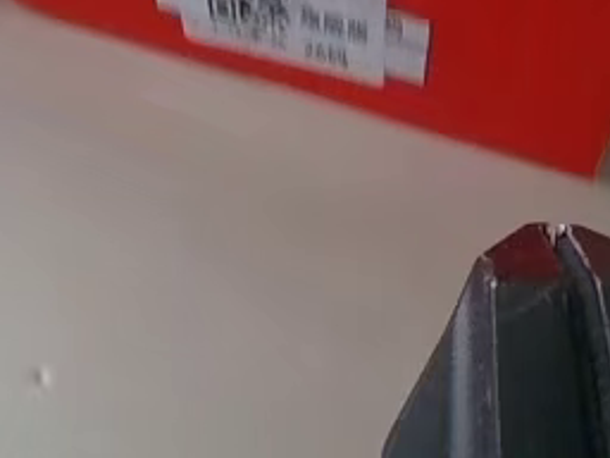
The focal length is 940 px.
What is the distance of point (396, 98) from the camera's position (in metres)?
0.191

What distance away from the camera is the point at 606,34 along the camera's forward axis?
0.531 ft

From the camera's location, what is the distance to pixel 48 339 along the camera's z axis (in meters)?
0.158

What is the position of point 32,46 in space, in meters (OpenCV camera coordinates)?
(-0.056, -0.039, 0.209)

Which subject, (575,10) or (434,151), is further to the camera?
(434,151)

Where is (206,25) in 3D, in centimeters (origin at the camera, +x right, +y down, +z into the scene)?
(-1.9, -4.2, 19.7)

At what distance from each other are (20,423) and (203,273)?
3.8 centimetres

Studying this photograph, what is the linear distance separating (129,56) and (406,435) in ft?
0.498

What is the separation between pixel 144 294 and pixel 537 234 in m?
0.084

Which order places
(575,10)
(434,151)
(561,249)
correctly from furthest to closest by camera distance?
(434,151), (575,10), (561,249)

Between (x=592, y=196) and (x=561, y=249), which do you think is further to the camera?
(x=592, y=196)

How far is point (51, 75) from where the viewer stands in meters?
0.203

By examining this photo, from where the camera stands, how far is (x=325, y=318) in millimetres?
161

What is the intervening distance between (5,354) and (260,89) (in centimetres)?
7.5

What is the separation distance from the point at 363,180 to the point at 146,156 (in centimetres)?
4.1

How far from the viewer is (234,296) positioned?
0.164 meters

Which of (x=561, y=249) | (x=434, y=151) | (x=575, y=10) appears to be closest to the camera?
(x=561, y=249)

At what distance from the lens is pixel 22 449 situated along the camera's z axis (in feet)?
0.478

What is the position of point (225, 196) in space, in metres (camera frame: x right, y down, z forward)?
(-0.014, -0.006, 0.180)

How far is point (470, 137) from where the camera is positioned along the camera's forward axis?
0.190m

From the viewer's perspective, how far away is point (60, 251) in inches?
6.73

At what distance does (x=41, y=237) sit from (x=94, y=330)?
23 mm
